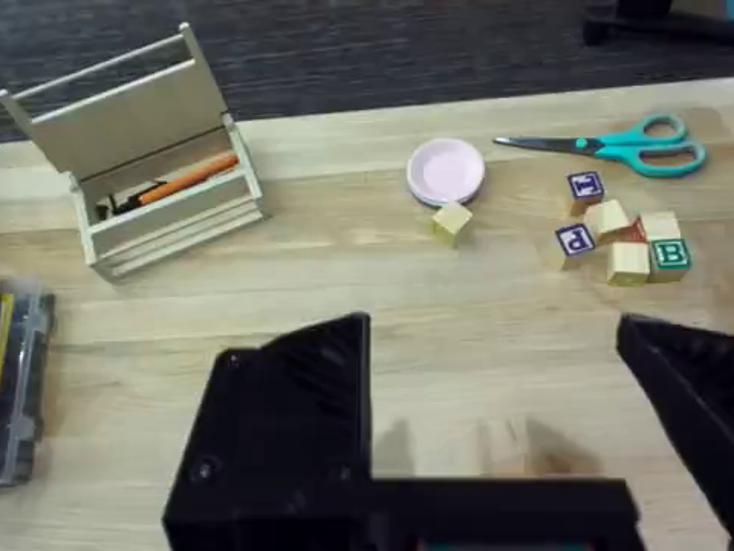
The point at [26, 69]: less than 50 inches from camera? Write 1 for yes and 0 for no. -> 0
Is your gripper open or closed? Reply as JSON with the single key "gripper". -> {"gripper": "open"}
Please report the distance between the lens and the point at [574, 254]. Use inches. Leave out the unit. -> 20
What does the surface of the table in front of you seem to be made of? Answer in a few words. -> Light-coloured wood
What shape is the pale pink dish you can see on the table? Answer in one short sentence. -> The pale pink dish is round.
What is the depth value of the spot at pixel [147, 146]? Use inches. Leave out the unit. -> 24
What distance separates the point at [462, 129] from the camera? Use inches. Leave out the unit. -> 25
